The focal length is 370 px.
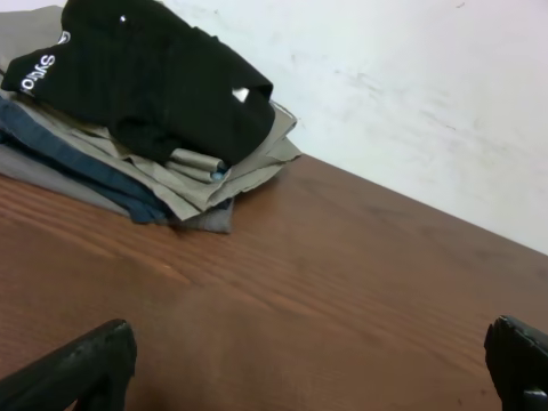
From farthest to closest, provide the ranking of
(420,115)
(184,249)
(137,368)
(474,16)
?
(420,115)
(474,16)
(184,249)
(137,368)

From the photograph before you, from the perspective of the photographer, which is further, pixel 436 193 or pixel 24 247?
pixel 436 193

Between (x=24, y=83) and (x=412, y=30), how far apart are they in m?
0.452

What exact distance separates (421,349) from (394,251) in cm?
14.8

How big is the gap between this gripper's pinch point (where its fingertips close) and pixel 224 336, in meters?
0.203

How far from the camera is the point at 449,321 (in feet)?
1.293

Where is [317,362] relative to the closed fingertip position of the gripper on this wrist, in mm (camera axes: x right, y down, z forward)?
(26, 91, 197)

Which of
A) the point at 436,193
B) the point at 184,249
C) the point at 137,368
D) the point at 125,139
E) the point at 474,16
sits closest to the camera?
the point at 137,368

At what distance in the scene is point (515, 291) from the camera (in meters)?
0.505

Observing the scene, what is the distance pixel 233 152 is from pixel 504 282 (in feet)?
1.458

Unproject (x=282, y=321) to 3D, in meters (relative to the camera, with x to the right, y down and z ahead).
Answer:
(0.008, 0.097, 0.312)

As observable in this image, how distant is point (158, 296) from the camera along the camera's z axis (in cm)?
29.0

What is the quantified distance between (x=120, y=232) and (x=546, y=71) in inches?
23.44

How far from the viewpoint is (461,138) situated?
561 mm

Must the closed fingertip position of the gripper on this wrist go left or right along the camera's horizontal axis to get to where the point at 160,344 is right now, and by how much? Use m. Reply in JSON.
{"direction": "left", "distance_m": 0.086}

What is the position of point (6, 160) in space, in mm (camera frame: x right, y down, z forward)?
(-217, -37, 324)

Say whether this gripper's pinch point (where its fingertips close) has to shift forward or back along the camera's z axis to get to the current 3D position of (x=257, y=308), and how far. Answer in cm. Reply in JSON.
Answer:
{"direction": "forward", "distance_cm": 21.9}

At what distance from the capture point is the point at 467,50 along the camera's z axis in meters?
0.498

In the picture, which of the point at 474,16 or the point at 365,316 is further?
the point at 474,16

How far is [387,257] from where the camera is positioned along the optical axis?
451 mm

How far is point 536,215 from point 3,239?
74.0 centimetres

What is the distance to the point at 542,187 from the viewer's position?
589 mm

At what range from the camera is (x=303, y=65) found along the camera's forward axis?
53.3 centimetres

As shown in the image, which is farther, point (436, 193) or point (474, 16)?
point (436, 193)

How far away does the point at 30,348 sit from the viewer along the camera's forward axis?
23.1 cm

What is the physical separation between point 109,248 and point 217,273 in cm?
8.9

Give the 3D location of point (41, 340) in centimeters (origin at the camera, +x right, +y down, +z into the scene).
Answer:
(-13.9, 8.2, 23.7)
